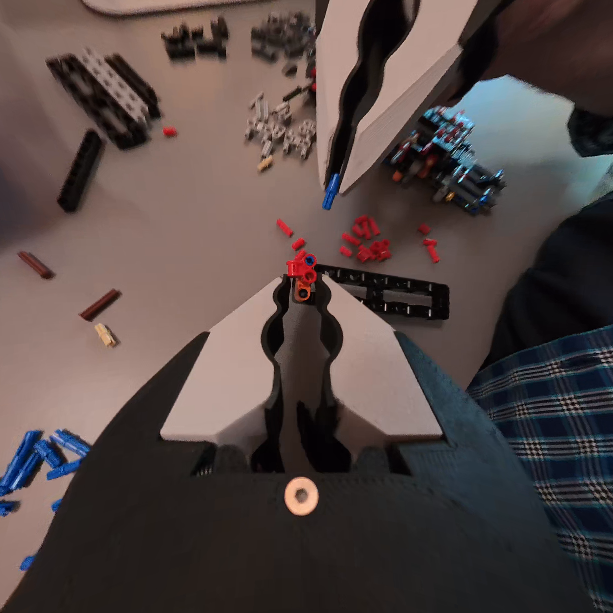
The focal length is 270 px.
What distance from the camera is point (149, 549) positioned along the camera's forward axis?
43 millimetres

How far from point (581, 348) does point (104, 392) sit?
259mm

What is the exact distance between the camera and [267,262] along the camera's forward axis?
201 mm

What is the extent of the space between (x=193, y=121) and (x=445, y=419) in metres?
0.286

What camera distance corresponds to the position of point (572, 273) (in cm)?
19.1

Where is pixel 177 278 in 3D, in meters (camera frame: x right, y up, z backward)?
(-0.088, 0.019, -0.184)

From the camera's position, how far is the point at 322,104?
123 millimetres

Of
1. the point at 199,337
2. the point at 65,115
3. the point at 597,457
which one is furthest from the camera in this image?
the point at 65,115

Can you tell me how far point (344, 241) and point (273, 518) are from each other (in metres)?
0.198

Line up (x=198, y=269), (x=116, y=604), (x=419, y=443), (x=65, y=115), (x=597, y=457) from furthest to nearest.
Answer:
(x=65, y=115), (x=198, y=269), (x=597, y=457), (x=419, y=443), (x=116, y=604)

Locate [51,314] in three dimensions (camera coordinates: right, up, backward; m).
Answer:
(-0.153, -0.004, -0.162)

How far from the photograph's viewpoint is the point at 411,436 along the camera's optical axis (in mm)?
63

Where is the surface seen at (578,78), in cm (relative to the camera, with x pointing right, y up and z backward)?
(19.2, 16.1, -19.4)

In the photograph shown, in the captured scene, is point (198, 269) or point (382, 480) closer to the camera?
point (382, 480)

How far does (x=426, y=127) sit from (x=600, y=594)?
0.997 feet

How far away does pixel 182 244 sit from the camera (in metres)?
0.194

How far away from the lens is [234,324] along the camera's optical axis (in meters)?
0.098

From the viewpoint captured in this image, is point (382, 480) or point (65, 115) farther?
point (65, 115)

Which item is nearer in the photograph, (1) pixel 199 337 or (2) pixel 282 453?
(1) pixel 199 337

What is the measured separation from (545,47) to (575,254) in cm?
13.4

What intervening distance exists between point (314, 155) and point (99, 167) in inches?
6.76

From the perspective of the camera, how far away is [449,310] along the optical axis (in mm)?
195

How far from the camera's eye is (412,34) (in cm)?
10.5
